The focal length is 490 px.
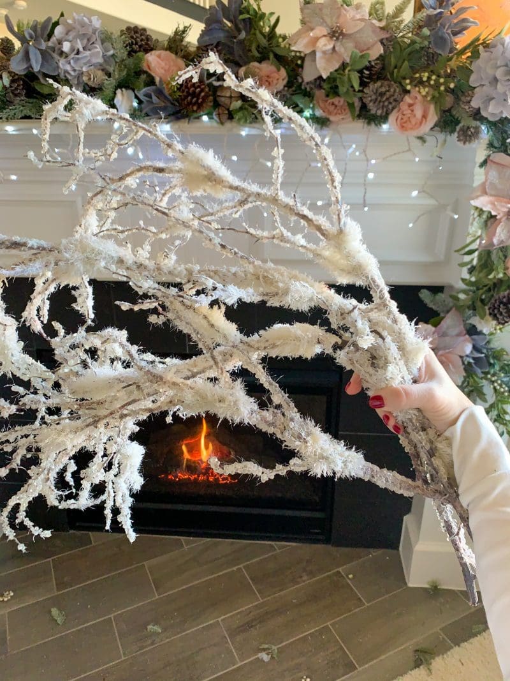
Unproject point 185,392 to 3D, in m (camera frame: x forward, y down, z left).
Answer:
(0.55, 0.06, 0.08)

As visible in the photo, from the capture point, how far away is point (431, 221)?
1266mm

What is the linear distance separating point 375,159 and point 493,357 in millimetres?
560

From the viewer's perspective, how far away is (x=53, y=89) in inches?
43.9

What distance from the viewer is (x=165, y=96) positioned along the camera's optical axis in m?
1.10

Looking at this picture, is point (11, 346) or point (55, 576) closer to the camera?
point (11, 346)

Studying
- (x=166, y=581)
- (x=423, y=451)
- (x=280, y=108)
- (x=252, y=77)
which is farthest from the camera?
(x=166, y=581)

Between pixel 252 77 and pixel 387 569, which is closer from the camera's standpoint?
pixel 252 77

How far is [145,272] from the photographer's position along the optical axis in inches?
18.9

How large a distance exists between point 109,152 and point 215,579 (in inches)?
56.3

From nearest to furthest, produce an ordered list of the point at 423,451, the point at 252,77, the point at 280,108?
the point at 280,108
the point at 423,451
the point at 252,77

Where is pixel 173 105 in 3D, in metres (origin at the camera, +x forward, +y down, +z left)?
(1.12, -0.53, 0.19)

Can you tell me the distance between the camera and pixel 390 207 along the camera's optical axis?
126 cm

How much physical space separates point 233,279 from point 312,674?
127 centimetres

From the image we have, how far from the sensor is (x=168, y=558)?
1688 mm

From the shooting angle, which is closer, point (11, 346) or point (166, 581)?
point (11, 346)

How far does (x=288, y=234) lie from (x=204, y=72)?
0.74 m

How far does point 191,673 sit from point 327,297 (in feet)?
4.12

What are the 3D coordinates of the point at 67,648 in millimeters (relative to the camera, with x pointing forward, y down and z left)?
(1381, 868, 527)

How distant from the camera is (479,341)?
1.16 meters

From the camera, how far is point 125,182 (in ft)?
1.74

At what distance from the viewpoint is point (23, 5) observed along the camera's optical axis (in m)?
1.21

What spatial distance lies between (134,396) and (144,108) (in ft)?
2.69
